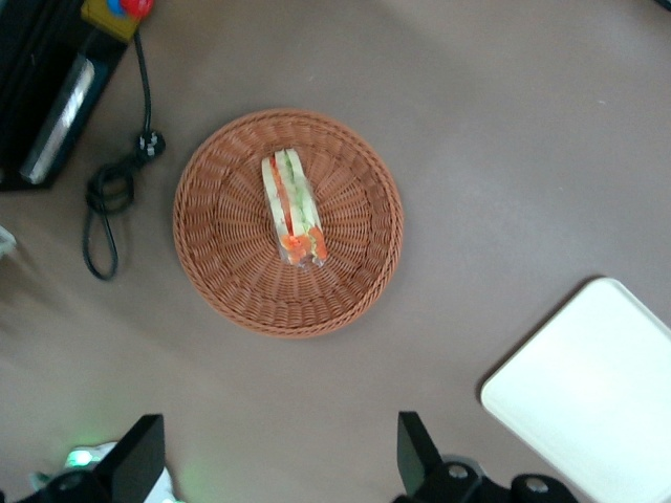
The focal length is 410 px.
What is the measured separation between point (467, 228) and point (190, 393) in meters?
0.48

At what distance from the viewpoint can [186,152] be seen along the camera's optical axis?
560mm

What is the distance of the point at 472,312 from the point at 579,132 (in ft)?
0.94

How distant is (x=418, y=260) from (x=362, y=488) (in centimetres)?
37.9

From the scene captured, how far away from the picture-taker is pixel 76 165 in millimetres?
564

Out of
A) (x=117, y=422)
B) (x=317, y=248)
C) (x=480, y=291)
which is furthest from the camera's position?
(x=117, y=422)

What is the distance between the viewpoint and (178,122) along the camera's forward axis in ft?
1.81

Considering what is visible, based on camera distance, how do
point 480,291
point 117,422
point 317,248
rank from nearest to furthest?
point 317,248 → point 480,291 → point 117,422

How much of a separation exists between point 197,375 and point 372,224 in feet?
1.15

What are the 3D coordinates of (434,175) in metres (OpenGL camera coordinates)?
(0.133, 0.113, -0.561)

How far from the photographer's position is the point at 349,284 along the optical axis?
1.859ft

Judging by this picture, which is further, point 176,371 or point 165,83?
point 176,371

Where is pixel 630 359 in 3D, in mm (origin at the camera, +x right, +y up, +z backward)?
(436, -154, -603)

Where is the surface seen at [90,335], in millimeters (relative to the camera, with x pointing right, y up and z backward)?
(-373, -119, -609)

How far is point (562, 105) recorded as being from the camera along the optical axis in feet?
1.78

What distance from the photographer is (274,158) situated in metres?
0.53

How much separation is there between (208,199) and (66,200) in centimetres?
21.7

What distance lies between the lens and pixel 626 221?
0.57 metres

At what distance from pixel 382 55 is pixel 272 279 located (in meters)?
0.34

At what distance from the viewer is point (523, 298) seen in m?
0.59

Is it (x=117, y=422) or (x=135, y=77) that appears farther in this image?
(x=117, y=422)

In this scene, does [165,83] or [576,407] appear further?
[576,407]

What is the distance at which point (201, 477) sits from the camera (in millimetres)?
646
